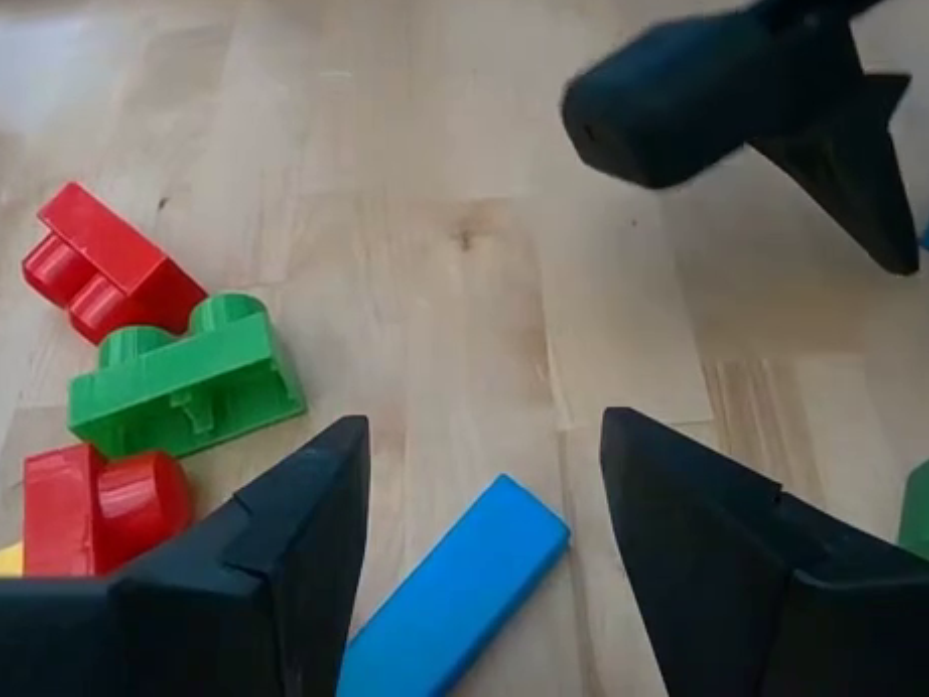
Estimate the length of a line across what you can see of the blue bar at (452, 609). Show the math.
Actual span ≈ 2.6 cm
Edge pixels: (410, 572), (488, 641)
Span in the image = √((488 − 410)² + (641 − 572)²) = 104 px
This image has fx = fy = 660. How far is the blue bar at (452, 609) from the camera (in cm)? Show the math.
Depth = focal length × actual span / span in the image = 660 × 2.6 / 104 = 16.5 cm
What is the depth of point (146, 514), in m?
0.179
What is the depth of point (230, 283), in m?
0.246
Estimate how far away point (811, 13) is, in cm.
15.3
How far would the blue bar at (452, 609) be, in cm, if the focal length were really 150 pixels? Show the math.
Depth = focal length × actual span / span in the image = 150 × 2.6 / 104 = 3.8 cm
